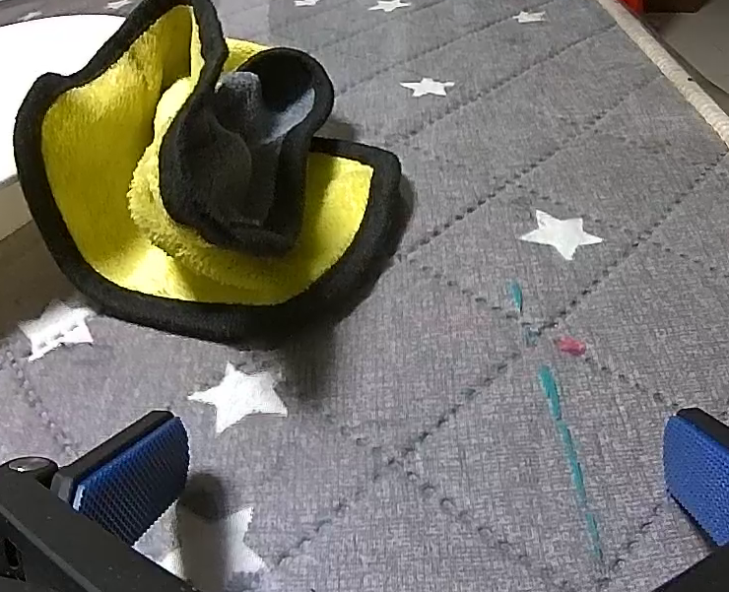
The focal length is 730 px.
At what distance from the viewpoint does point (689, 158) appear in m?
0.243

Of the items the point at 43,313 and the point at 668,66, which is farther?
the point at 668,66

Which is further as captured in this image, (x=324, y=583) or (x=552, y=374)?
(x=552, y=374)

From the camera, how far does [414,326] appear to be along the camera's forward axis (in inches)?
7.55

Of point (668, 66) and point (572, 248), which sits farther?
point (668, 66)

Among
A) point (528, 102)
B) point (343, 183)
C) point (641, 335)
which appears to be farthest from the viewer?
point (528, 102)

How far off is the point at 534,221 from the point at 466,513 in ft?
0.354

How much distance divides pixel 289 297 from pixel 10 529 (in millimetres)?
128

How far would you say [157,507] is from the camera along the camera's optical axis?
120 millimetres

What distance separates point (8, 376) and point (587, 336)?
0.524ft

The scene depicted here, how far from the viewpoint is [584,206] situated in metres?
0.227

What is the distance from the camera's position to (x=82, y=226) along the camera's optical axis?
8.39 inches

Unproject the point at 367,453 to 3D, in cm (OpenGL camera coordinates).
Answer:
(0.0, -3.5, -16.1)

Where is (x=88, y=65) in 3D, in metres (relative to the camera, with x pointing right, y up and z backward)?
(-0.091, 0.073, -0.219)

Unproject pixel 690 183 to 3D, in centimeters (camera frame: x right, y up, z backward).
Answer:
(11.1, 3.7, -23.1)

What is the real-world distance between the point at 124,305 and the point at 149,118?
0.068 m

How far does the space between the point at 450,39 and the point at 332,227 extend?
176 millimetres

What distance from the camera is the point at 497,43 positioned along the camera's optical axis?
0.347 meters

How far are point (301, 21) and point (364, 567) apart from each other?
0.347 meters

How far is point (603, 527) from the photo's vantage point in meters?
0.137

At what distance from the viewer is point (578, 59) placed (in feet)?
1.066

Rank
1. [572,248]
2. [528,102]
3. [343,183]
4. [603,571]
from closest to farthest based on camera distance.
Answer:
[603,571]
[572,248]
[343,183]
[528,102]

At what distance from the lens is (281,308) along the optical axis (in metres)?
0.197
